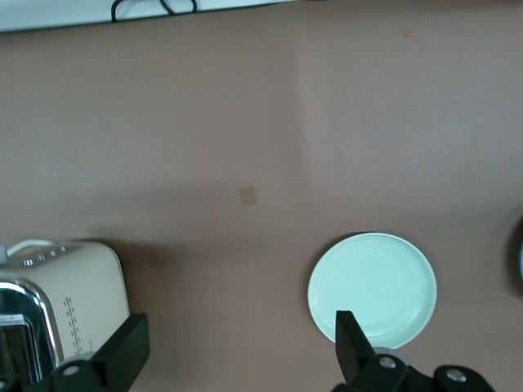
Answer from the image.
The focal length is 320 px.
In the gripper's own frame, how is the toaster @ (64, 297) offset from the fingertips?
23.2 cm left, then 7.6 cm down, then 21.0 cm forward
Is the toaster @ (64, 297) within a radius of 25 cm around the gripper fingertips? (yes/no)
no
